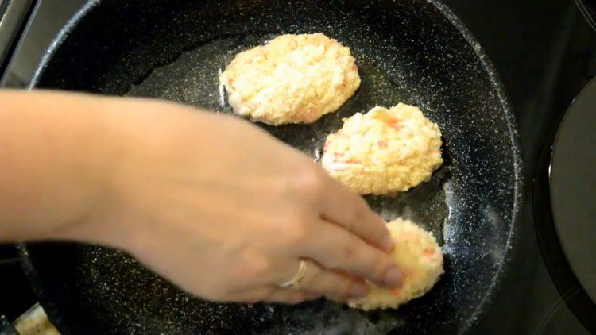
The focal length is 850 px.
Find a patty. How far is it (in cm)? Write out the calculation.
Pixel: (291, 79)
Endpoints: (226, 89), (357, 70)
Span in the image = √((357 − 226)² + (89 − 70)²) = 132 px
Physical span ≈ 8.2 cm
Distance = focal length × physical span ÷ span in the image = 850 × 8.2 ÷ 132 = 52.8 cm
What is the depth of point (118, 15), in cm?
51.6
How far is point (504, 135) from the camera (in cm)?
48.0
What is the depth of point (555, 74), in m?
0.520
